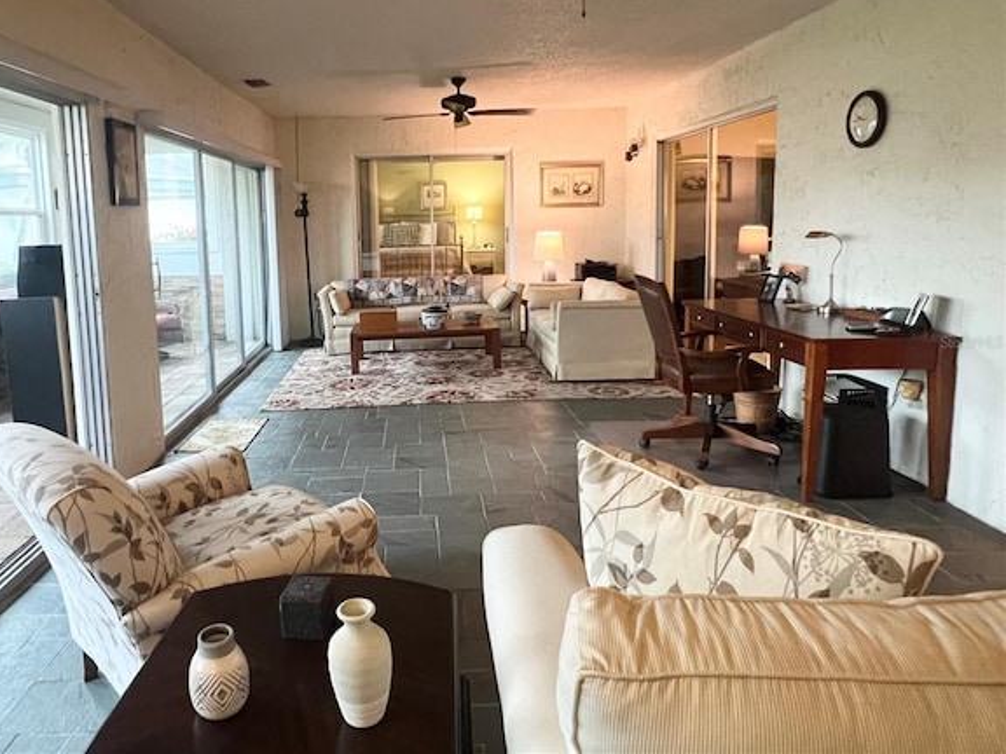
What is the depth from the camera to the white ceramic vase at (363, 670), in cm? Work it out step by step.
Edge pixels: (355, 597), (365, 729)
True size across the view ≈ 21.1 cm
Apparent size = √((365 − 355)² + (729 − 597)²) = 132 px
Focal length ≈ 710 px
Depth = focal length × true size ÷ apparent size = 710 × 21.1 ÷ 132 = 113.5 cm
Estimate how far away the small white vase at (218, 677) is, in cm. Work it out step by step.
Edge pixels: (218, 622), (218, 721)
True size across the view ≈ 16.0 cm
Apparent size = 721 − 622 = 99 px
Depth = focal length × true size ÷ apparent size = 710 × 16.0 ÷ 99 = 114.7 cm
